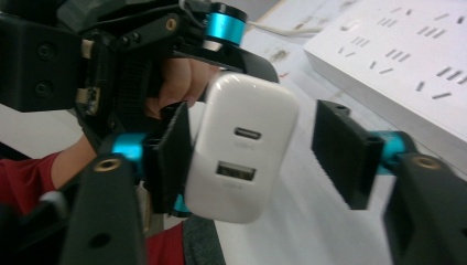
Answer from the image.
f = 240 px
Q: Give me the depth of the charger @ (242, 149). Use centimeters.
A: The depth is 7.2 centimeters.
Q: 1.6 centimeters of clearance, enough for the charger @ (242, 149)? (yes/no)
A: No
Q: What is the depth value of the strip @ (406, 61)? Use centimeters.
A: Somewhere near 16.1 centimeters.
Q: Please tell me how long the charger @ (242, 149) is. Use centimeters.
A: It measures roughly 4.6 centimeters.
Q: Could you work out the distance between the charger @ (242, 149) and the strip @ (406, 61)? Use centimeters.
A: My estimate is 15.5 centimeters.
